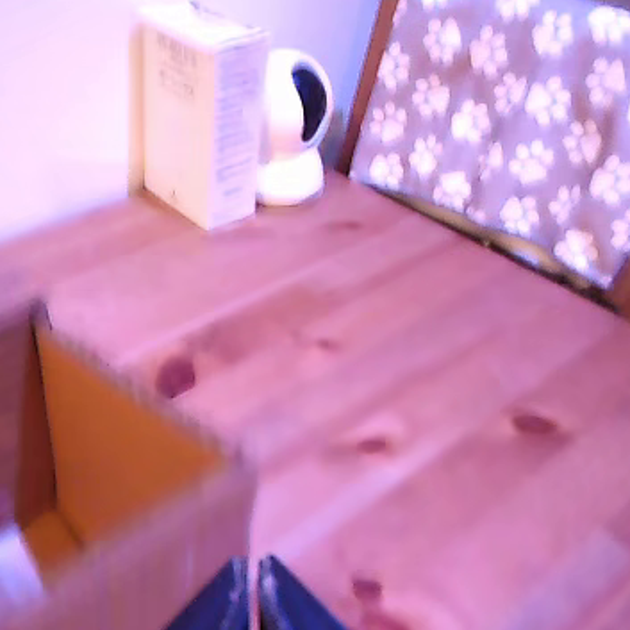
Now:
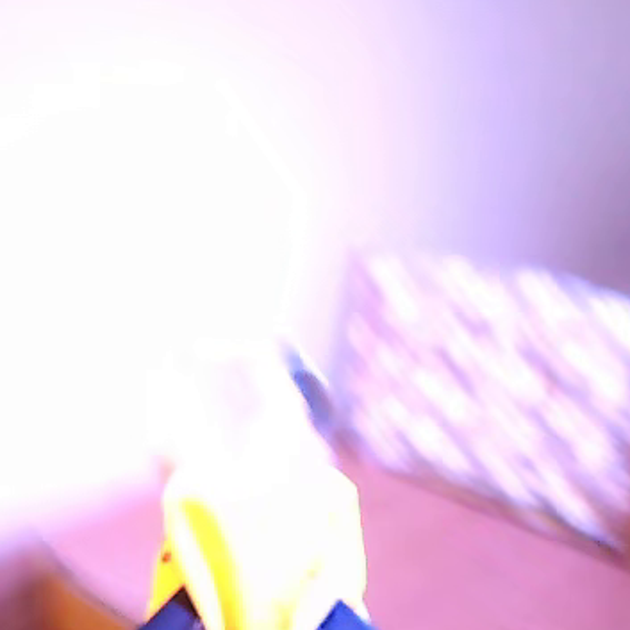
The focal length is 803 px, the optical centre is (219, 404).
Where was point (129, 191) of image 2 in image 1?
out of view
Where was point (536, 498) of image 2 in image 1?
[530, 228]
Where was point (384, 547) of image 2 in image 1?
[368, 273]
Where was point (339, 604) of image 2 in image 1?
on the gripper
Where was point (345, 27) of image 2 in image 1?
out of view
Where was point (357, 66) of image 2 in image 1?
out of view
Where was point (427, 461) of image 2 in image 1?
[421, 179]
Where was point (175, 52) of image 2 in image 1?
out of view
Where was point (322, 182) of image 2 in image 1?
out of view
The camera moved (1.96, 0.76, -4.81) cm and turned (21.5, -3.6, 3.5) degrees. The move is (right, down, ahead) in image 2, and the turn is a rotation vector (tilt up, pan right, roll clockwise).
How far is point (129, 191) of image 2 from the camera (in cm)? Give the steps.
Match in image 1: out of view, so can't triangulate
Estimated depth ≈ 64.5 cm
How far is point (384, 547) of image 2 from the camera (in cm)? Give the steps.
Match in image 1: (368, 273)
Lens distortion: small
With the camera's turn undone = (368, 273) rotated by (-21.5, 3.6, -3.5) degrees = (424, 568)
Shift in x = 424 − 384 = 40 px
Pixels from centre = 424 − 219 = 205 px
Depth = (focal length × move right − pixels from centre × move ahead) ÷ shift = (803 × 1.96 − 205 × (-4.81)) ÷ 40 = (1573.88 − (-986.05)) ÷ 40 = 2559.93 ÷ 40 = 64.0 cm
